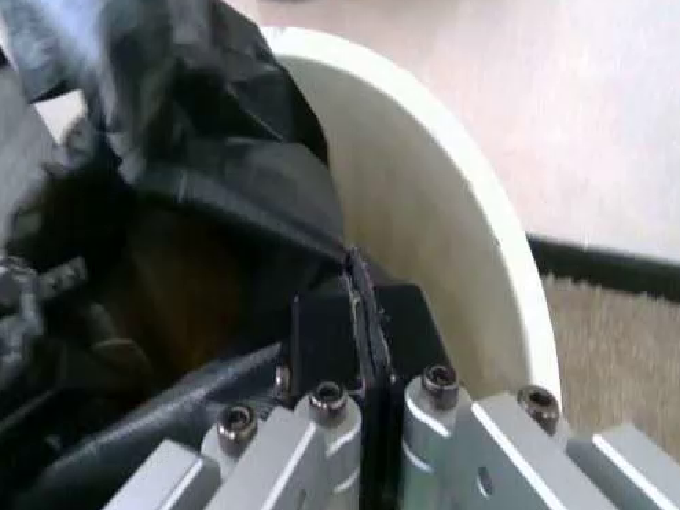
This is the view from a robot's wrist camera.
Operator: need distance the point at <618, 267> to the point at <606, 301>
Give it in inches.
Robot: 1.5 inches
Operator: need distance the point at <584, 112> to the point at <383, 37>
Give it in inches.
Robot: 8.5 inches
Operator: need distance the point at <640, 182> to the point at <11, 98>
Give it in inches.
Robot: 46.3 inches
